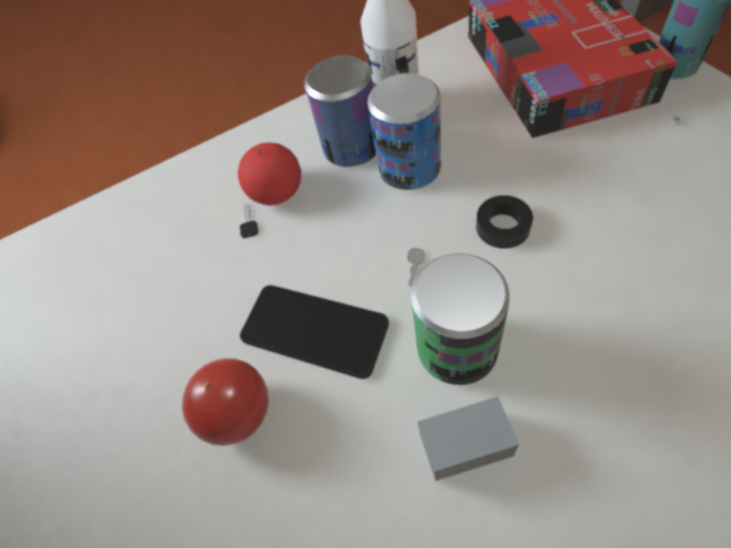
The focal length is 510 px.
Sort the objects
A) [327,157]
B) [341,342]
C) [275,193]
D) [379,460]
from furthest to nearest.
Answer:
[327,157] → [275,193] → [341,342] → [379,460]

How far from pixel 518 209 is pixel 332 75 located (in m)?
0.245

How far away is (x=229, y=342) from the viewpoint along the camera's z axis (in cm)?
51.6

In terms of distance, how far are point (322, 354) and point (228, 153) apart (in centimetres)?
32.5

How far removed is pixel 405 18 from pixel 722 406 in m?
0.466

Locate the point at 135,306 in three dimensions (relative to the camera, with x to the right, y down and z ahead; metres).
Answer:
(-0.254, 0.036, 0.555)

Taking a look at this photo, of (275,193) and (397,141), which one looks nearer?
(397,141)

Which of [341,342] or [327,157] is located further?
[327,157]

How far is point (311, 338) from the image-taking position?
0.498 metres

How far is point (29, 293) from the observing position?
0.585 metres

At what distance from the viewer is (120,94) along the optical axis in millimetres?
2171

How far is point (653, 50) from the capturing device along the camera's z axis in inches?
22.45

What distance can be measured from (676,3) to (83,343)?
2.446 ft

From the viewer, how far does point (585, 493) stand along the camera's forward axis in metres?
0.407

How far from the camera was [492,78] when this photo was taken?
2.191ft

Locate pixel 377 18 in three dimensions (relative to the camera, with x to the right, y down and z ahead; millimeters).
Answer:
(12, -271, 533)

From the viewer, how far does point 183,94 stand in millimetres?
2109
